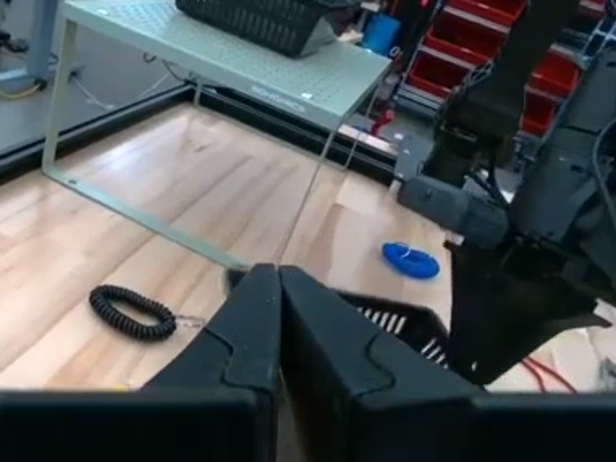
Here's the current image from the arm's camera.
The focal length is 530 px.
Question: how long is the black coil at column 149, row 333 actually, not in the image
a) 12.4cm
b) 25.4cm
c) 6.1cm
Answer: c

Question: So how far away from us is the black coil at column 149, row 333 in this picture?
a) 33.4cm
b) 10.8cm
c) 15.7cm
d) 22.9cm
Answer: a

